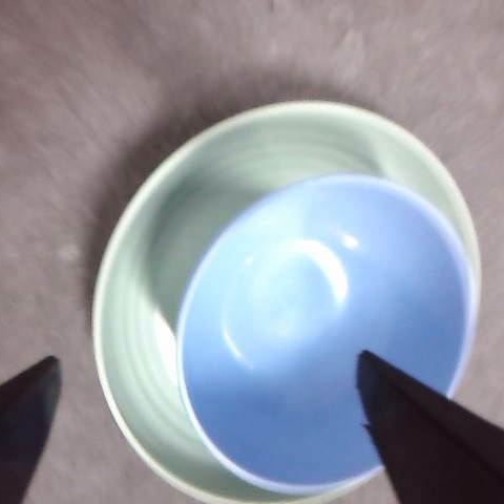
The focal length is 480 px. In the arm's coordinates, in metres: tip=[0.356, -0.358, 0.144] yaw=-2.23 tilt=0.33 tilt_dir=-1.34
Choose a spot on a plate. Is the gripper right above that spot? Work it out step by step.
Plate: at (150, 284)
Going straight down, the gripper lands at: (179, 314)
Gap right in the picture ≈ -0.005 m
Gap up in the picture ≈ 0.002 m
Picture right, in the arm's axes = (cos(yaw), sin(yaw)) = (cos(-2.23), sin(-2.23)) = (-0.612, -0.790)
Picture up, in the arm's axes = (-sin(yaw), cos(yaw)) = (0.790, -0.612)
Move = gap right × picture right + gap up × picture up = -0.005 × (-0.612, -0.790) + 0.002 × (0.790, -0.612) = (0.005, 0.003) m
New position = tip + move = (0.356, -0.358) + (0.005, 0.003) = (0.361, -0.355) m
Length of the move = √(0.005² + 0.003²) = 0.006 m
Lined up (within 0.02 m)? 0.006 < 0.02, so yes
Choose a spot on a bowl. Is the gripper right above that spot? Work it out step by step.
Bowl: at (323, 326)
Going straight down, the gripper lands at: (179, 314)
Gap right in the picture ≈ 0.086 m
Gap up in the picture ≈ -0.024 m
Picture right, in the arm's axes = (cos(yaw), sin(yaw)) = (cos(-2.23), sin(-2.23)) = (-0.612, -0.790)
Picture up, in the arm's axes = (-sin(yaw), cos(yaw)) = (0.790, -0.612)
Move = gap right × picture right + gap up × picture up = 0.086 × (-0.612, -0.790) + (-0.024) × (0.790, -0.612) = (-0.072, -0.053) m
New position = tip + move = (0.356, -0.358) + (-0.072, -0.053) = (0.284, -0.411) m
Length of the move = √((-0.072)² + (-0.053)²) = 0.089 m
Lined up (within 0.02 m)? 0.089 ≥ 0.02, so no
